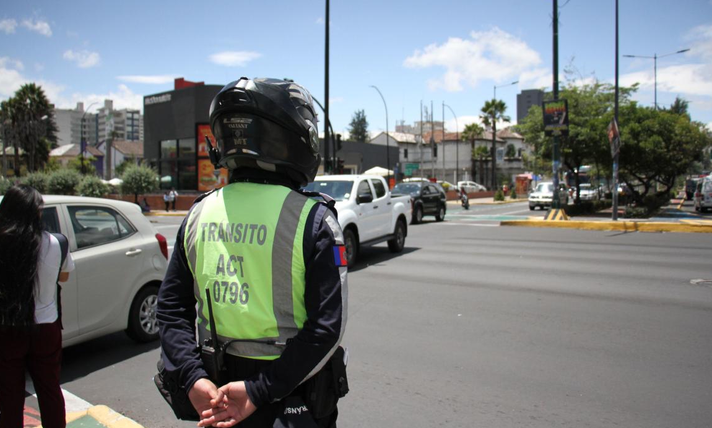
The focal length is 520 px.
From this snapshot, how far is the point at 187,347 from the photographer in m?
1.91

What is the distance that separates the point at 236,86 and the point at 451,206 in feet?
115

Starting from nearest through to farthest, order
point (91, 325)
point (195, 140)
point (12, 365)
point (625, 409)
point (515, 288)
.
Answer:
point (12, 365)
point (625, 409)
point (91, 325)
point (515, 288)
point (195, 140)

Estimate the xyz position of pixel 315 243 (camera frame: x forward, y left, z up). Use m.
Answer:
(1.82, 0.14, -0.10)

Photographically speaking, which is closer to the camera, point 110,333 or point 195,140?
point 110,333

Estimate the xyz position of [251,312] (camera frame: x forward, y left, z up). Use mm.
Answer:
(1805, 363, -340)

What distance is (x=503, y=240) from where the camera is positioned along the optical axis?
1440 cm

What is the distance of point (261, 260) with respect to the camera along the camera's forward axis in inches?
71.4

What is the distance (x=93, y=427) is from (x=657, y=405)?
410 cm

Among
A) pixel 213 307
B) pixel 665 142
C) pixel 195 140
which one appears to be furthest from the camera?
pixel 195 140

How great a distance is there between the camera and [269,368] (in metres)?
1.75

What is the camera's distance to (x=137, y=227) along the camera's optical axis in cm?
563

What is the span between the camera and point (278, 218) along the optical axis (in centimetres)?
183

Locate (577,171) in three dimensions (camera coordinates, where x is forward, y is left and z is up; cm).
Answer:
(2484, -1057, 205)

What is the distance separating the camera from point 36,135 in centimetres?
4891

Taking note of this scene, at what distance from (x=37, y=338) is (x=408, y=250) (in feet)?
33.8

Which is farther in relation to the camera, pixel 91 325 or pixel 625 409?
pixel 91 325

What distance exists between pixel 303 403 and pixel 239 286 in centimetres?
46

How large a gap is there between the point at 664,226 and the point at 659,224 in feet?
0.44

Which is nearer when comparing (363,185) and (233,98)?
(233,98)

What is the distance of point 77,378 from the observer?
4.73 meters

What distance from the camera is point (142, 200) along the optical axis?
34377 mm

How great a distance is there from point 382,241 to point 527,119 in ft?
56.3
